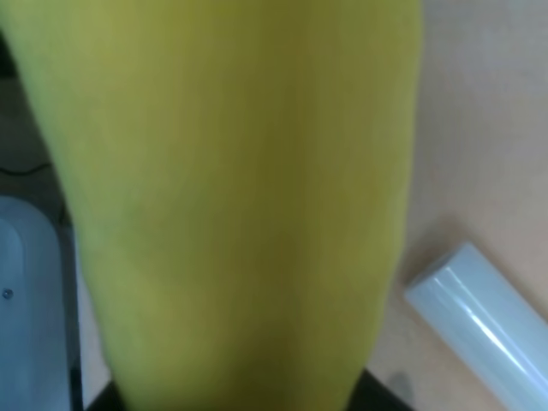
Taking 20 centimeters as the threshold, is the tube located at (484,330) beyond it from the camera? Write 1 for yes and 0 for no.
1
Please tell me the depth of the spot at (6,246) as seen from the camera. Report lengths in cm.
Maybe 52.4 centimeters.
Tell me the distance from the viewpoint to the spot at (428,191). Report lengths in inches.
I'd estimate 13.0 inches.
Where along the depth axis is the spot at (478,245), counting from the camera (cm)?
Around 32.6 centimeters.
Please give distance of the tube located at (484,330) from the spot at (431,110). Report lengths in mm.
It comes to 140 millimeters.
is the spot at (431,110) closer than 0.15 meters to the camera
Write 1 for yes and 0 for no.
0
